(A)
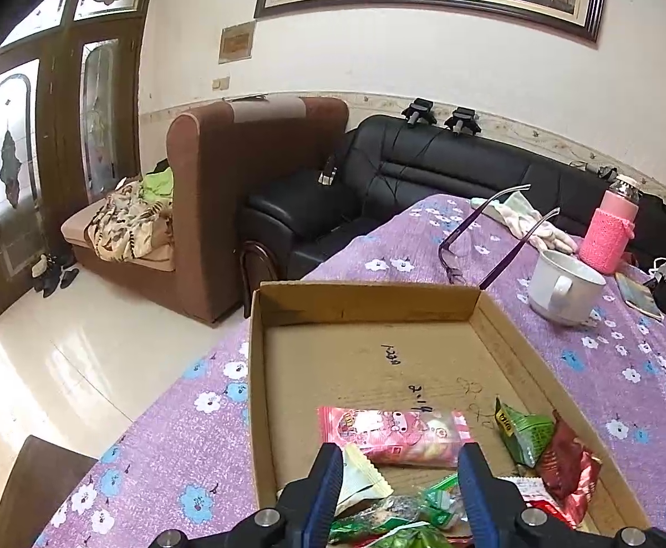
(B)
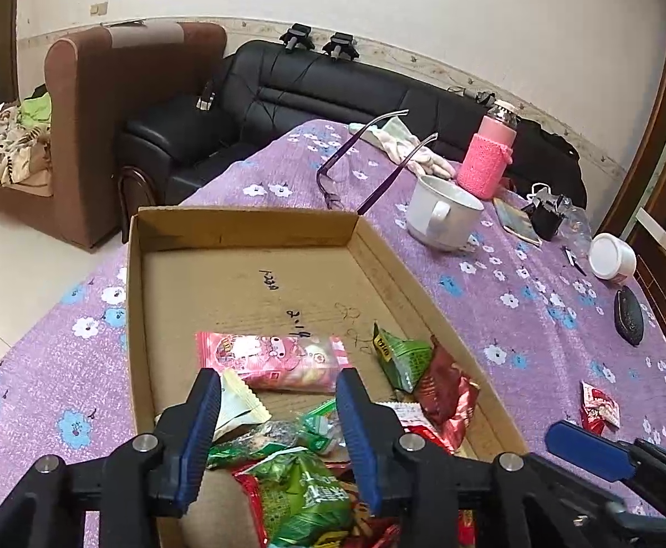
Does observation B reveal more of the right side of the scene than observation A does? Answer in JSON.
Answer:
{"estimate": "yes"}
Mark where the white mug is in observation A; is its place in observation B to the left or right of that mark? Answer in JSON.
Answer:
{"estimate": "left"}
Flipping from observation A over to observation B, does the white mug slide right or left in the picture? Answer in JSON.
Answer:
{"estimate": "left"}
